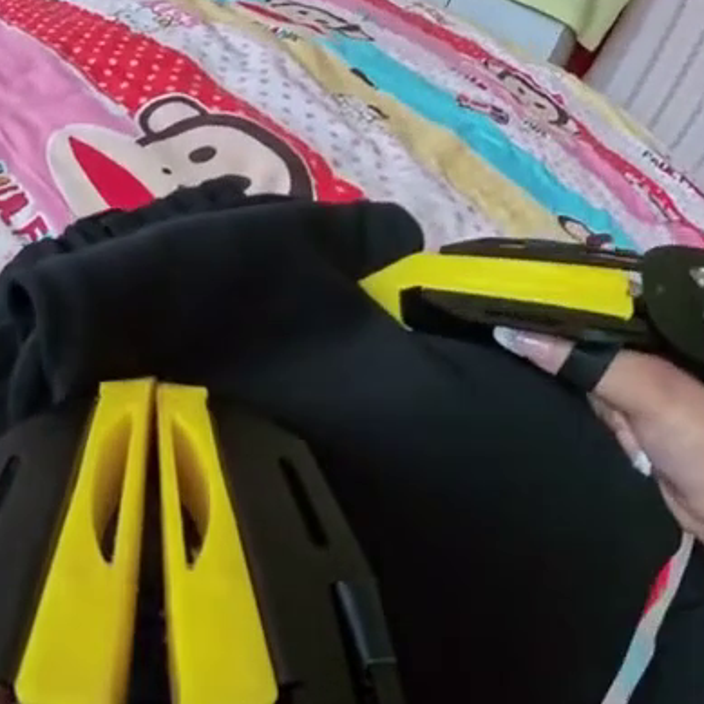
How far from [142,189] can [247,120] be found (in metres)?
0.134

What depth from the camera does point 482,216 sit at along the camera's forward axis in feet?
1.411

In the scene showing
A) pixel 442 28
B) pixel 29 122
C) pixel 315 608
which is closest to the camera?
pixel 315 608

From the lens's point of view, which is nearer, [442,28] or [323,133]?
[323,133]

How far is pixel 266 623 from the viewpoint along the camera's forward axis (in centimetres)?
6.9

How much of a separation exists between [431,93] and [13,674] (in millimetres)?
668

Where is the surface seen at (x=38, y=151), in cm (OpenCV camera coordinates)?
(-20.3, -14.7, 29.2)

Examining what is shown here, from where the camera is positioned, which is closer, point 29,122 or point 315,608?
point 315,608

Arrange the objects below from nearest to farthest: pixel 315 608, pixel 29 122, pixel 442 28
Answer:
pixel 315 608, pixel 29 122, pixel 442 28

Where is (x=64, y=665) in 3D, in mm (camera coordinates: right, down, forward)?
(-35, 42, 52)

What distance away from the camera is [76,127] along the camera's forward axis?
320mm

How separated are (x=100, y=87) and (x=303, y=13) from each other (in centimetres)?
42.5

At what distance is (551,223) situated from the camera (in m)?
0.486

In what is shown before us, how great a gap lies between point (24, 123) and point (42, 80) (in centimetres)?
7.9

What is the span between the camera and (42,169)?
283mm

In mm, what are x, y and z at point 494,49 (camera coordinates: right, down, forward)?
(298, -540, 871)

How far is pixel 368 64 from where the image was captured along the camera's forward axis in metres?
0.589

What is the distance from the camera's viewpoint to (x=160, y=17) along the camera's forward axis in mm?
498

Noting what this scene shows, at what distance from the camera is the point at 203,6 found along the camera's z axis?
1.878 ft

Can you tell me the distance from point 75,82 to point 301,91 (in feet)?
0.674

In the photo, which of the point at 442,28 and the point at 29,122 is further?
the point at 442,28

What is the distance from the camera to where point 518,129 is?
24.76 inches

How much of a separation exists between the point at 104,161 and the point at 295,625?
1.078ft
